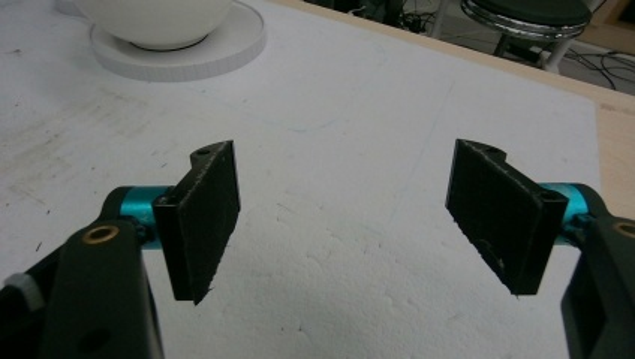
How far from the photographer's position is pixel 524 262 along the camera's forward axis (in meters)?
0.077

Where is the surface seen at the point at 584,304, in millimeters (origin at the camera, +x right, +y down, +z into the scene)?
(55, 26, 67)

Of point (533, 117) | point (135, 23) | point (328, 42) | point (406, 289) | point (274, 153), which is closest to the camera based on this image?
point (406, 289)

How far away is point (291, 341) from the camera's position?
0.481 feet

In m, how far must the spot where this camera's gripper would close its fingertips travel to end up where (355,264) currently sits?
0.074

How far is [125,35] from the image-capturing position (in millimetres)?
266

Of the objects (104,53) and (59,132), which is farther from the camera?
(104,53)

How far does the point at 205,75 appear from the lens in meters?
0.286

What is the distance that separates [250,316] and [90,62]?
0.284 m

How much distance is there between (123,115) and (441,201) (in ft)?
0.781

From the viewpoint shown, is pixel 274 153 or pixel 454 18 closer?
pixel 274 153

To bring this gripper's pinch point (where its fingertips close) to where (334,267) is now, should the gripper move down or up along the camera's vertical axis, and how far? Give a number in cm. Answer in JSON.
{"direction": "down", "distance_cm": 4.0}

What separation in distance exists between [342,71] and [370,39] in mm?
77

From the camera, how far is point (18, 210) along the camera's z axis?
185 mm

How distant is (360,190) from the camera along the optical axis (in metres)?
0.209

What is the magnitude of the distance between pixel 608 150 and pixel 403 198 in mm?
182

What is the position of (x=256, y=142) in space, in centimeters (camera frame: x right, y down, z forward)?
(-4.3, -2.6, 23.4)

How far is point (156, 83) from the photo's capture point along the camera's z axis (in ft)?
0.913

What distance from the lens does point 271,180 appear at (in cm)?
21.1

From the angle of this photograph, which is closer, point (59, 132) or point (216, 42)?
point (59, 132)

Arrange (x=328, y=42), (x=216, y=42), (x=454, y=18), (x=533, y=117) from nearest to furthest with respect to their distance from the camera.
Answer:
(x=533, y=117) < (x=216, y=42) < (x=328, y=42) < (x=454, y=18)

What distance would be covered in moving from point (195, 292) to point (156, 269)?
0.104 meters

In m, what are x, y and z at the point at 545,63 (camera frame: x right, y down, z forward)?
(1.126, -0.569, 1.588)

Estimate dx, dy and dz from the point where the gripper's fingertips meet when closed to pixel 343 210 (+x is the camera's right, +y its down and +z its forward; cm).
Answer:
(0.7, 1.2, 8.6)

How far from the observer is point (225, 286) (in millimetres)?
162

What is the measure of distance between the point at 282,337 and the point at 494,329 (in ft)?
0.333

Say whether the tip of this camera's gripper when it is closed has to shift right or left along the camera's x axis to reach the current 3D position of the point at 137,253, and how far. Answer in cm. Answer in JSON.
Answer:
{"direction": "left", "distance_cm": 4.5}
